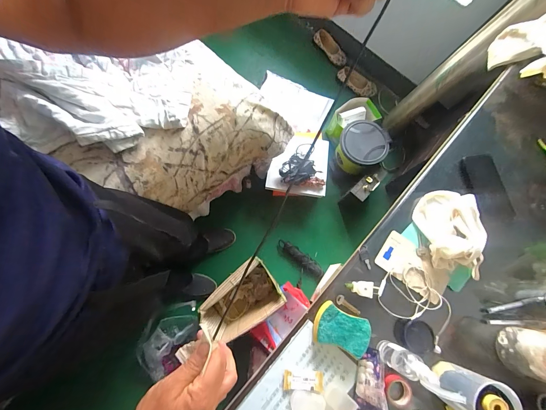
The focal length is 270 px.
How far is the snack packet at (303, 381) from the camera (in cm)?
50.5
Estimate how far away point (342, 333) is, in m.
0.503
